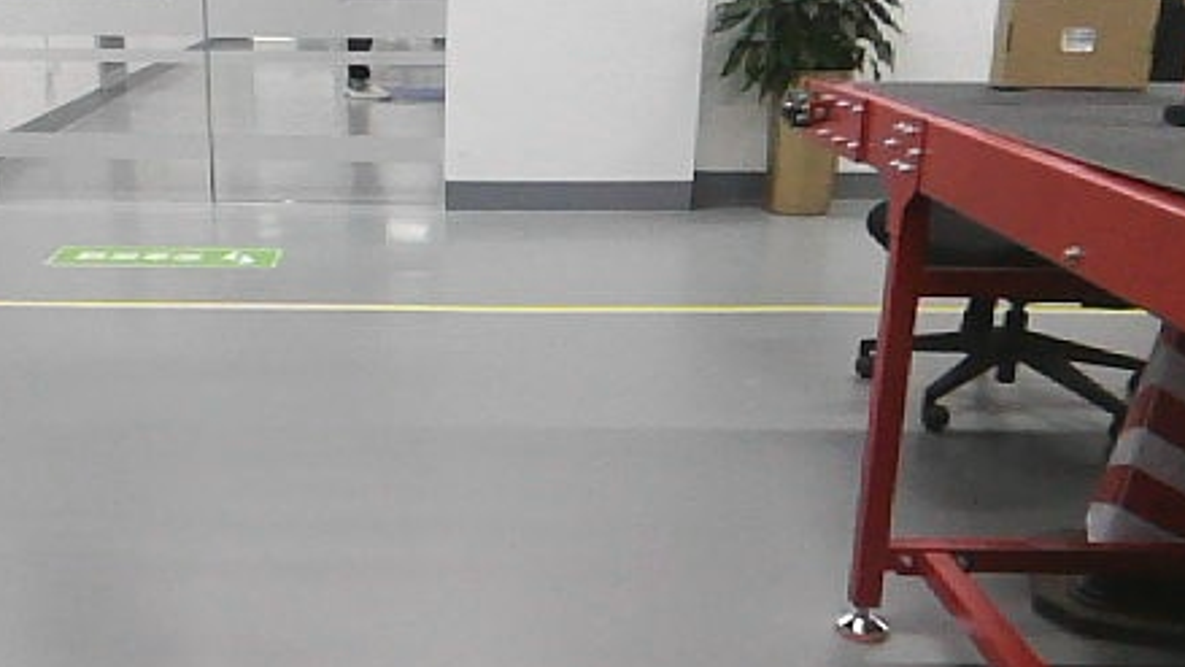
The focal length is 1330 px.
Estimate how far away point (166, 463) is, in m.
2.731
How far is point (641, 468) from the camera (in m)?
2.701
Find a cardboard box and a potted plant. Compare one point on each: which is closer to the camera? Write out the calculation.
Cardboard box: pixel (1056, 36), depth ≈ 214.6 cm
Potted plant: pixel (816, 12), depth ≈ 481.6 cm
Compare the depths: 214.6 < 481.6
Answer: cardboard box
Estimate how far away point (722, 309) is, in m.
3.881
